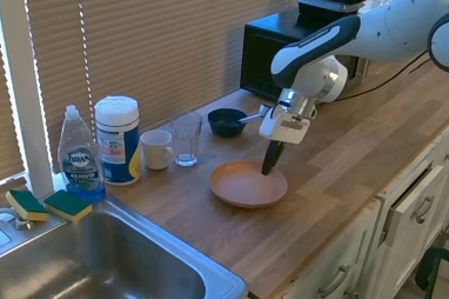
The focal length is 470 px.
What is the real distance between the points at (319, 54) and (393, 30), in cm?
15.3
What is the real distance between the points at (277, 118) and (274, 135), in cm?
4.7
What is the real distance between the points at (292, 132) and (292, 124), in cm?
2.5
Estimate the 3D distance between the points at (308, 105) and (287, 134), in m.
0.090
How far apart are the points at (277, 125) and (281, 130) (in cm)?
3.0
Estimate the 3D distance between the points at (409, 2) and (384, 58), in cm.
11.9
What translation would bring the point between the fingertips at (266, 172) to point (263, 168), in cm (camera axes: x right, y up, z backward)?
-0.8, 0.9, 0.6
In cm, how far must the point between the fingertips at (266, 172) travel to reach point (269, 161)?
3.5
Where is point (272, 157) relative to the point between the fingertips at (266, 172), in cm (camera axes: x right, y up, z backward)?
0.9, 4.0, 2.7
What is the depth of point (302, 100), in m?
1.152
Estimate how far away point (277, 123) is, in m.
1.136
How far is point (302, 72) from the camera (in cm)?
102.9
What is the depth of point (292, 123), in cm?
119.8
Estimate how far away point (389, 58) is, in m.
0.886
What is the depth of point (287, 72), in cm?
103.1
